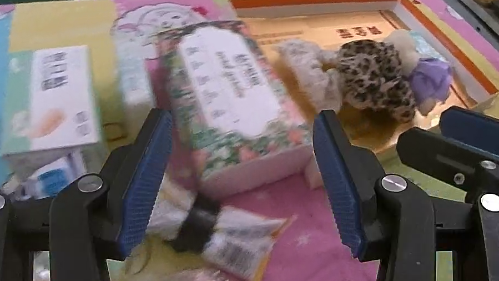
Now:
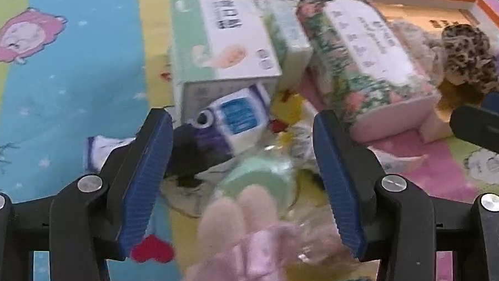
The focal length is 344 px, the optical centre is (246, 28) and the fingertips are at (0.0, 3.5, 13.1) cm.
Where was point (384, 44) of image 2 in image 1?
[244, 85]
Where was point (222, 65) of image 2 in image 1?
[37, 135]
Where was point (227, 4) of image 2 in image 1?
[59, 58]
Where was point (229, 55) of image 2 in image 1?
[46, 122]
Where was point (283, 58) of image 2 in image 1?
[120, 113]
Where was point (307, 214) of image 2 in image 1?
out of view
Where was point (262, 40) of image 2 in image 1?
[83, 100]
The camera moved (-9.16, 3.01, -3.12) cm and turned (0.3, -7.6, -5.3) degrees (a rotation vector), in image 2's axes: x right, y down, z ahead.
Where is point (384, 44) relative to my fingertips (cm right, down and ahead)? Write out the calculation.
Same point in image 1: (244, 85)
Lens distortion: too large to triangulate
Estimated depth ≈ 28.0 cm
Right of the camera ≈ 11.9 cm
Down from the camera ≈ 1.4 cm
From the fingertips = (right, down, depth) - fingertips = (11.9, 1.4, 28.0) - (0.0, 3.5, 13.1) = (11.9, -2.1, 14.9) cm
Between the fingers? no
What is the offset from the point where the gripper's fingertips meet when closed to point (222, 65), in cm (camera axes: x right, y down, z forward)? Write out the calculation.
Same point in image 1: (37, 135)
Lens distortion: too large to triangulate
Estimated depth ≈ 21.9 cm
Right of the camera = (x - centre x) · depth / focal length = (222 - 246) · 21.9 / 344 = -1.5 cm
Down from the camera = (y - centre y) · depth / focal length = (65 - 28) · 21.9 / 344 = 2.4 cm
From the fingertips = (right, down, depth) - fingertips = (-1.5, 2.4, 21.9) - (0.0, 3.5, 13.1) = (-1.5, -1.1, 8.8) cm
Between the fingers? no
